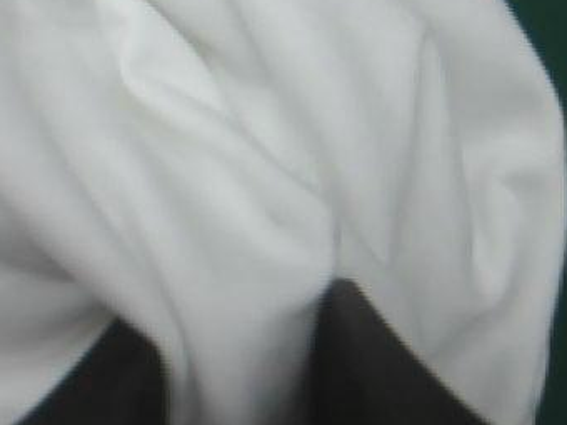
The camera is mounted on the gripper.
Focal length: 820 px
<question>Which object lies further away from the lens, pixel (471, 70) or pixel (307, 212)?</question>
<answer>Pixel (471, 70)</answer>
<question>Which is the more distant of pixel (162, 344) and pixel (274, 79)?</question>
<answer>Pixel (274, 79)</answer>
<question>In this picture, how far from the camera is pixel (327, 157)?</question>
<answer>Approx. 4.9 in</answer>
<question>Is pixel (379, 10) more than 10 in from where the picture was taken? (Y/N)</question>
<answer>N</answer>
<question>Estimate the distance between the camera and pixel (444, 30).</question>
<answer>Approx. 5.3 in</answer>
